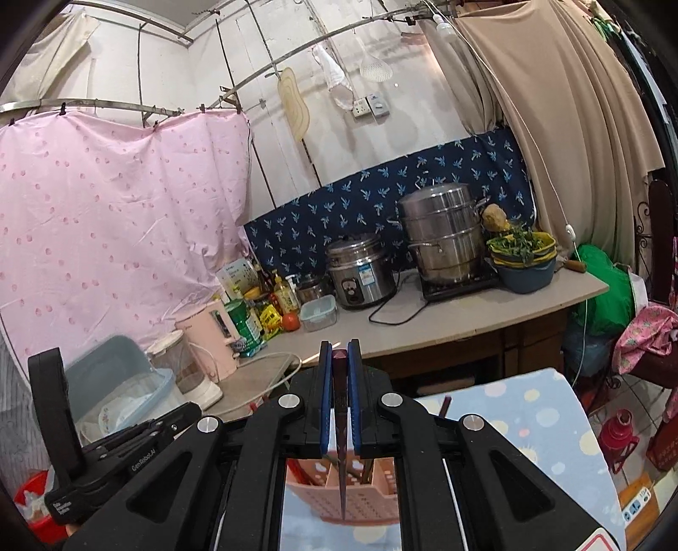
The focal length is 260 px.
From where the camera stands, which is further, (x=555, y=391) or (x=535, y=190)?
(x=535, y=190)

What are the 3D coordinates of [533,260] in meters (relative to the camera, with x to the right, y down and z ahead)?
(0.548, -0.069, 0.601)

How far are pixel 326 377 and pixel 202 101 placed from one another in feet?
5.656

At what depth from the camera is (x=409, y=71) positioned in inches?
38.13

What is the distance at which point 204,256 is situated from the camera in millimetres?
1082

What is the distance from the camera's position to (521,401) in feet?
1.258

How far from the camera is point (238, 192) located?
124.5 centimetres

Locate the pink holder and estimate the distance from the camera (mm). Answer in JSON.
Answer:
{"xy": [373, 496], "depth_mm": 241}

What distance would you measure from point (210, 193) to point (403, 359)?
1083 mm

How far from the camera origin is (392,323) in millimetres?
841

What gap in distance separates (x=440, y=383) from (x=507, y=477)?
3.948ft

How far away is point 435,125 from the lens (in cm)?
105.5

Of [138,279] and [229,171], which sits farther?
[229,171]

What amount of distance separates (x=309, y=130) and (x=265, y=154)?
281 millimetres

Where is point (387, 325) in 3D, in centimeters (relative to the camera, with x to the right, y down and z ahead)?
(15.2, 13.2, 84.1)

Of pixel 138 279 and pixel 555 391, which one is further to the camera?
pixel 138 279

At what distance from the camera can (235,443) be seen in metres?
0.064

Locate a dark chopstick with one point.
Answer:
[341, 462]

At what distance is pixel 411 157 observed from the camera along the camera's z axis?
103.4cm
